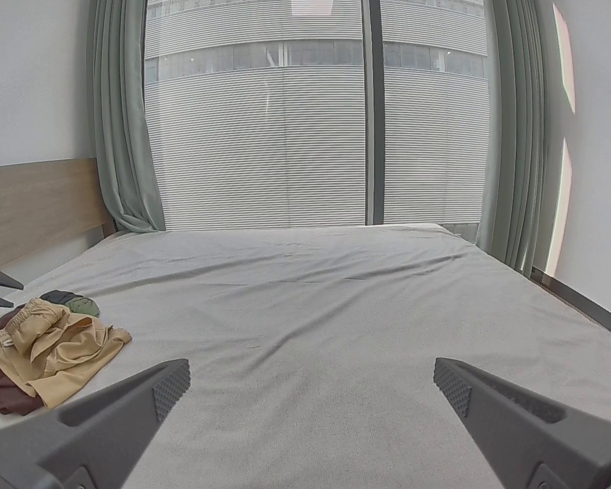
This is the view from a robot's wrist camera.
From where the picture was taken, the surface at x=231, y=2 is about 47.4 inches away.
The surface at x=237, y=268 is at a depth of 37.5 inches.
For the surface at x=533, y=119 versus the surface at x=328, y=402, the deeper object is the surface at x=533, y=119.
